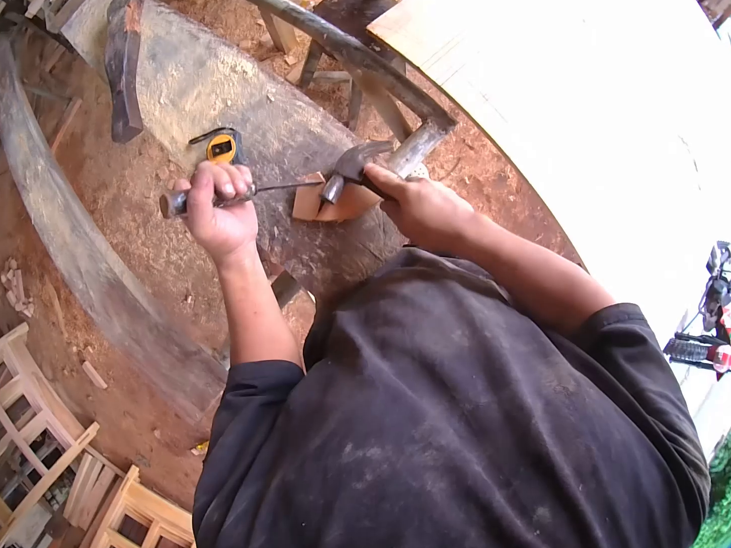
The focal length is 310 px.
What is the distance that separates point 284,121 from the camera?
44.4cm

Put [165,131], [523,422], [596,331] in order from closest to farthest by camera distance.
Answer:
[523,422] < [596,331] < [165,131]

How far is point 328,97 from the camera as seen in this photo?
118.5 centimetres

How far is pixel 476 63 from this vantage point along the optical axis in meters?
0.448

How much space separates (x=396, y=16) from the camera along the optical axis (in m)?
0.427

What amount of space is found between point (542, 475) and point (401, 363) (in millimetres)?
162

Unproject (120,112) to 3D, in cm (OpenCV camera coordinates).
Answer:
(-44.0, -29.6, 36.9)

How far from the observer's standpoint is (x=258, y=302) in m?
0.366

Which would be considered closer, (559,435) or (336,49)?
(559,435)

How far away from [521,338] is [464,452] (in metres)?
0.137

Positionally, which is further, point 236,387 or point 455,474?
point 236,387

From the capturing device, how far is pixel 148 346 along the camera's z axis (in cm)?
49.4

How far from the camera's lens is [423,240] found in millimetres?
369

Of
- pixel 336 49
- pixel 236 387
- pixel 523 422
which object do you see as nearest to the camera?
pixel 523 422

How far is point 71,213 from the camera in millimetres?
447

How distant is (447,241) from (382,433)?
0.234 metres

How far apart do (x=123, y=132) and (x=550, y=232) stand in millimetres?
1676

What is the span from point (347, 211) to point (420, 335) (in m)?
0.244

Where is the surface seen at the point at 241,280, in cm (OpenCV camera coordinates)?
(-14.4, 0.8, 34.2)

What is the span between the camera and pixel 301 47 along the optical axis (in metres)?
1.102

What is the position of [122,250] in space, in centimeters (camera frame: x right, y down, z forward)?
(-124.8, -11.7, 123.3)

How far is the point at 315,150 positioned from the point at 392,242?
19.1cm
